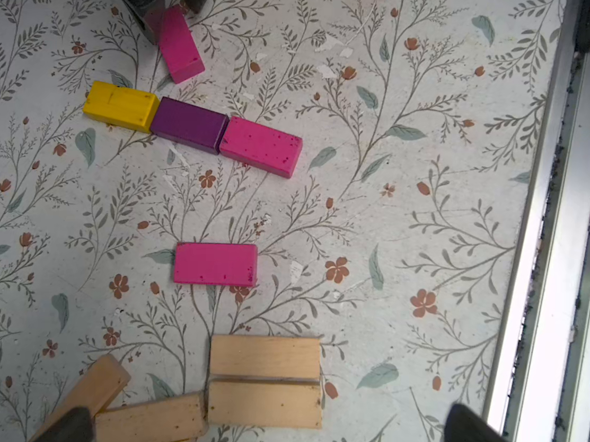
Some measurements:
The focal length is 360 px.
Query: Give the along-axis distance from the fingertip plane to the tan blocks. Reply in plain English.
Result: The gripper's remaining advance to be level with the tan blocks is 10.4 centimeters.
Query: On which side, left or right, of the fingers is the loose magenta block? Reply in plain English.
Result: Relative to the end effector, the loose magenta block falls on the left.
